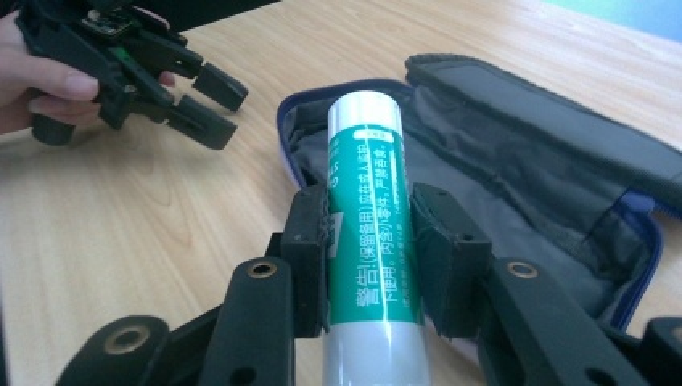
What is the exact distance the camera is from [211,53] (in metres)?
0.378

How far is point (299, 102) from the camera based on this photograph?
0.240 meters

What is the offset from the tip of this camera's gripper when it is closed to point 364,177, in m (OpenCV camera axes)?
(-0.002, -0.011, -0.015)

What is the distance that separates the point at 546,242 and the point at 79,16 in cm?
30.6

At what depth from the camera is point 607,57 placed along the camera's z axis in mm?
348

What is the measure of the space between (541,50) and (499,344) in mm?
385

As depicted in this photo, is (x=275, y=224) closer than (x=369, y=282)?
No

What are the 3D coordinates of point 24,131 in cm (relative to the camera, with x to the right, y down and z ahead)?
(-27.0, -5.3, 29.7)

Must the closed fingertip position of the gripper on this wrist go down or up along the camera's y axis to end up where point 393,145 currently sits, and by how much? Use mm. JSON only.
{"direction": "up", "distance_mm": 22}

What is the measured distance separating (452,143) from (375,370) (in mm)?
207

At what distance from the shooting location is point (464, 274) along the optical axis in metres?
0.074

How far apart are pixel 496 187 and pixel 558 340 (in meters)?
0.190

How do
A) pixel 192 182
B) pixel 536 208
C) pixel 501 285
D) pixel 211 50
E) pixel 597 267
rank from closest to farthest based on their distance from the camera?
1. pixel 501 285
2. pixel 597 267
3. pixel 536 208
4. pixel 192 182
5. pixel 211 50

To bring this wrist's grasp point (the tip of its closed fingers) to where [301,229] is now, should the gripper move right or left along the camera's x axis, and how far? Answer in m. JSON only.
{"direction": "left", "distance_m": 0.018}

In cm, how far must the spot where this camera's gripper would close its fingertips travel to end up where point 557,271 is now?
13.7

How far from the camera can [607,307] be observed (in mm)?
168

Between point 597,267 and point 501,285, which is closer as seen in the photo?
point 501,285

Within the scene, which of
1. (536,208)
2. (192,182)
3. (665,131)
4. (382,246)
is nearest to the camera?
(382,246)

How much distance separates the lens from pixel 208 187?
9.72 inches

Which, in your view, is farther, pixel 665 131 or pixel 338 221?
pixel 665 131

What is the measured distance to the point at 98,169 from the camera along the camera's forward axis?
26.2cm

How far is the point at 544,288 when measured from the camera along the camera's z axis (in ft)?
0.208

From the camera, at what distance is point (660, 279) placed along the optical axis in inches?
7.54

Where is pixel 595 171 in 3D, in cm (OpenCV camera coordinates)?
(14.2, -1.2, 19.3)

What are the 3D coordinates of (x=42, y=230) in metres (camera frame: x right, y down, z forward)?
(-0.194, 0.025, 0.226)

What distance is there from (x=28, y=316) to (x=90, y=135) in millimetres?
158

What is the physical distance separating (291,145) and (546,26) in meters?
0.346
